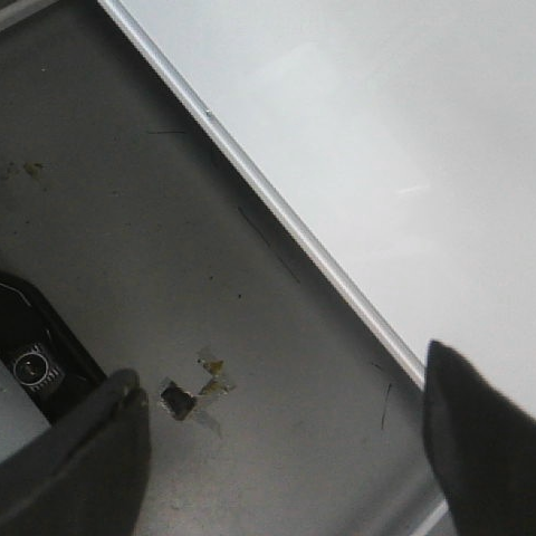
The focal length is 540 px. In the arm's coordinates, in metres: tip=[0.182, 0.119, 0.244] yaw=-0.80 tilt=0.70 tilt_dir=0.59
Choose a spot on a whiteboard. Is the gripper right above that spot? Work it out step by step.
Whiteboard: pixel (442, 147)
Spot straight below the gripper: (213, 438)
Gap right in the picture ≈ 0.128 m
Gap up in the picture ≈ 0.165 m
Picture right, in the arm's axes = (cos(yaw), sin(yaw)) = (cos(-0.80), sin(-0.80)) = (0.697, -0.717)
Picture up, in the arm's axes = (-sin(yaw), cos(yaw)) = (0.717, 0.697)
Move = gap right × picture right + gap up × picture up = 0.128 × (0.697, -0.717) + 0.165 × (0.717, 0.697) = (0.208, 0.023) m
Target = tip + move = (0.182, 0.119) + (0.208, 0.023) = (0.390, 0.142) m
Length of the move = √(0.208² + 0.023²) = 0.209 m
Lined up (within 0.02 m)? 0.209 ≥ 0.02, so no
